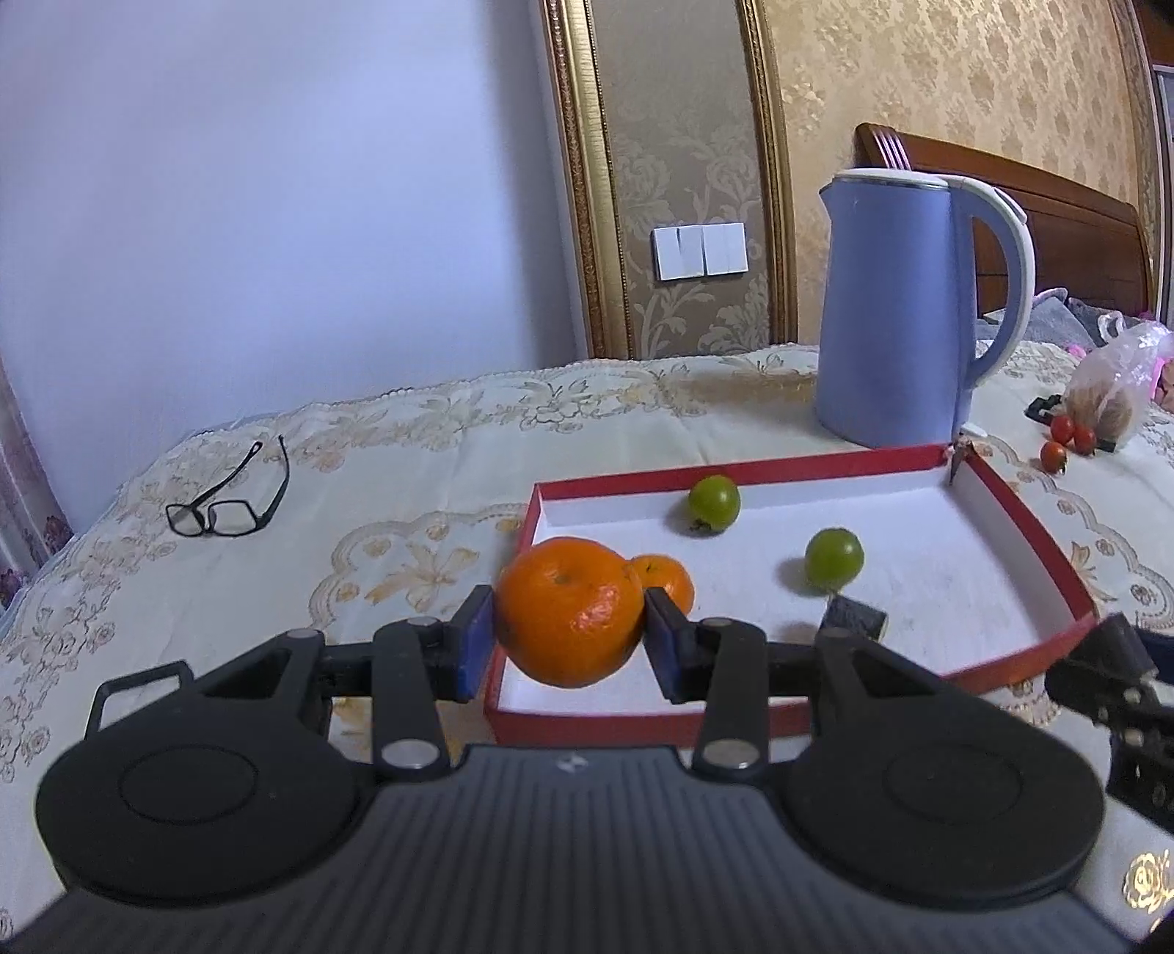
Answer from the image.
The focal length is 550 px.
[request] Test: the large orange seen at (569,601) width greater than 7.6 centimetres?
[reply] no
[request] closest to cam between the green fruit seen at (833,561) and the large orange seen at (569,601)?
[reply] large orange
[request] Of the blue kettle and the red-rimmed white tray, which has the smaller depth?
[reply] red-rimmed white tray
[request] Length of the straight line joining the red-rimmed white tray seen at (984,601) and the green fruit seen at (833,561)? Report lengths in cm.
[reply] 10
